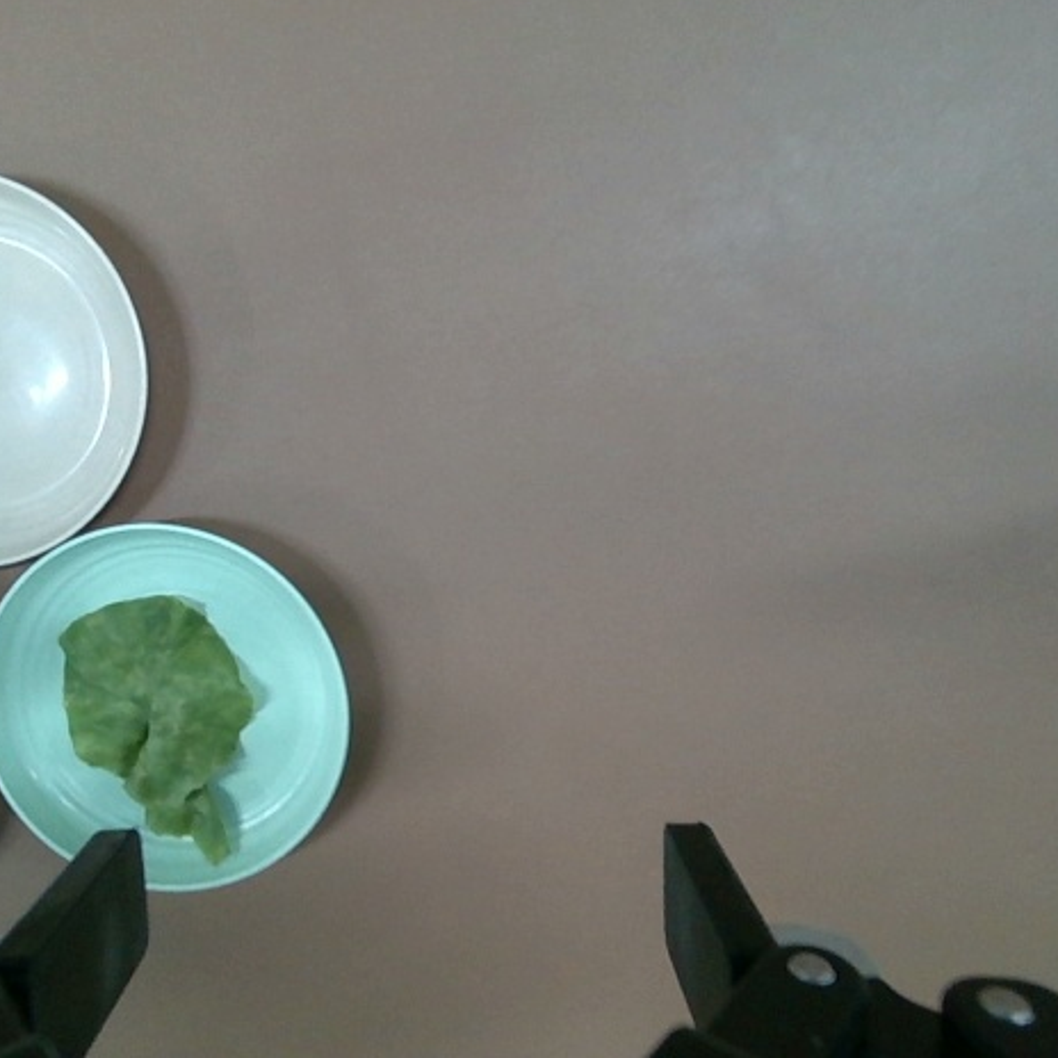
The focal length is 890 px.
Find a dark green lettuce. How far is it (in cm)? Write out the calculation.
Position in the image: (156, 698)
Edges: (141, 598), (181, 836)
Span in pixels = √((181 − 141)² + (836 − 598)²) = 241 px
Actual span ≈ 12.8 cm
Depth = focal length × actual span / span in pixels = 890 × 12.8 / 241 = 47.3 cm
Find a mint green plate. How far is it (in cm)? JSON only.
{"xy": [279, 785], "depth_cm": 46.7}
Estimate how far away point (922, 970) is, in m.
0.468
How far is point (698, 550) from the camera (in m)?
0.447
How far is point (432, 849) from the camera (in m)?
0.476
